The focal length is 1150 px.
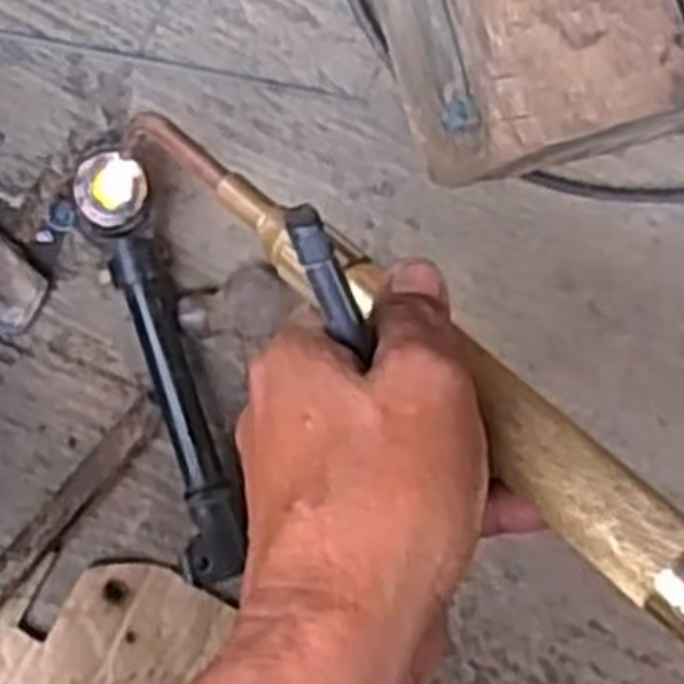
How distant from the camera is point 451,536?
0.304m

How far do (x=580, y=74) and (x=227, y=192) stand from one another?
0.141 metres

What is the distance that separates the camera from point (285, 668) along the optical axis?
0.279 meters

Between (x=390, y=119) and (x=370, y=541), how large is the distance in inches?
13.24

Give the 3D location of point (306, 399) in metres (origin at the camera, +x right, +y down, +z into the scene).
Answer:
(-0.011, 0.015, 0.326)

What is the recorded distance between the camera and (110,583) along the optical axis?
558 mm

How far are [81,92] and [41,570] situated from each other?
0.773ft

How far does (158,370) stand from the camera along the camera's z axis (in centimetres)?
54.4

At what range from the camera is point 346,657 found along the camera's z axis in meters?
0.283

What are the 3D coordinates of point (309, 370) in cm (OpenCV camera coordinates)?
(-1.0, 0.7, 33.2)

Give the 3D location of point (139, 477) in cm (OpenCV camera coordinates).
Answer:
(-9.9, 6.5, 56.5)

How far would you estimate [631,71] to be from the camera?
1.455 feet

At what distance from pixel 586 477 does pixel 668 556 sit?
2.8 cm

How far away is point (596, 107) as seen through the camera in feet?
1.479

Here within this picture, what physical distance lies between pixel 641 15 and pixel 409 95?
14.9 centimetres

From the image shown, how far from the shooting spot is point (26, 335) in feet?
1.821

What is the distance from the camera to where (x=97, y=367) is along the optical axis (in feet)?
1.845

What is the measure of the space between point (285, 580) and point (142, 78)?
34.3 cm
